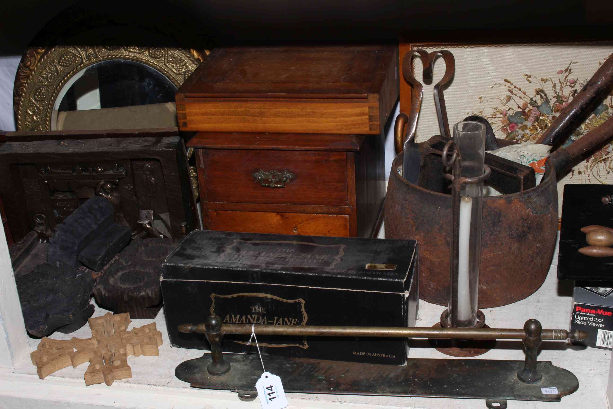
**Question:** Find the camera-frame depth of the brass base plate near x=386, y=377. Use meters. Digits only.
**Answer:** 1.22

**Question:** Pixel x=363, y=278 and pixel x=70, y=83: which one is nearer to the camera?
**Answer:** pixel x=363, y=278

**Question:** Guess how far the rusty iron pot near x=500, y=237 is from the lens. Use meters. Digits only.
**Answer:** 1.27

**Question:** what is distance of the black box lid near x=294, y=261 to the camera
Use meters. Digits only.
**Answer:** 1.25

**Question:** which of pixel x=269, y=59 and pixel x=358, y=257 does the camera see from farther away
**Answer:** pixel x=269, y=59

